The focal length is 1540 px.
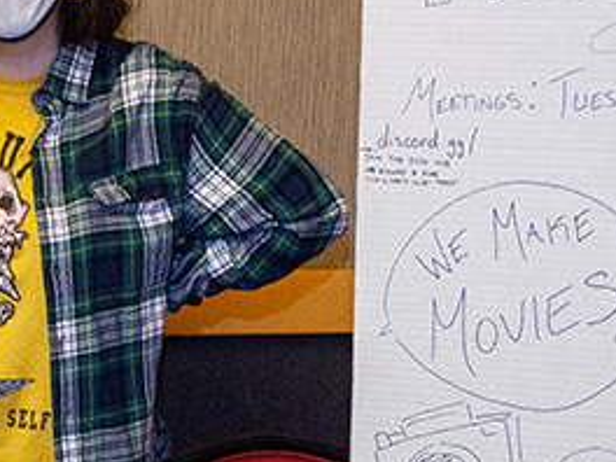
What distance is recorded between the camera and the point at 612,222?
4.79 ft

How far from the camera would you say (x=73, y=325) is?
2.17 metres

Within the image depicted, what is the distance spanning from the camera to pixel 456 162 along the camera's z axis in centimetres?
148

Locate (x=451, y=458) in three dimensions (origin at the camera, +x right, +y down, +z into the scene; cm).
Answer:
(13, 21, 149)

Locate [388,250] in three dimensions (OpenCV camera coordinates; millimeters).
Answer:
(72, 19, 1491)

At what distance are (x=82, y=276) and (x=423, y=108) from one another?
32.8 inches

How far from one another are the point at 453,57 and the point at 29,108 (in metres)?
0.97

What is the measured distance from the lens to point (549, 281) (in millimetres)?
1470

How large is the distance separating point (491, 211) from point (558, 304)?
4.1 inches

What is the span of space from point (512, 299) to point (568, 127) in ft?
0.53

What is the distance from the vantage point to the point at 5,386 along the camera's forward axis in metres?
2.16

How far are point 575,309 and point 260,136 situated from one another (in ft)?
3.19

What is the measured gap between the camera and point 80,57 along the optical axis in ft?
7.55

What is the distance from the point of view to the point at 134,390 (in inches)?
87.4

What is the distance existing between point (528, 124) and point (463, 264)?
0.14 m

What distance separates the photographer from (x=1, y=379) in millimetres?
2163

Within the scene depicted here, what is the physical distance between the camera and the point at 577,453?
4.83 feet

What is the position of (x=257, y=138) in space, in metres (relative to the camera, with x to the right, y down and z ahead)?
(-0.08, -0.14, 2.36)
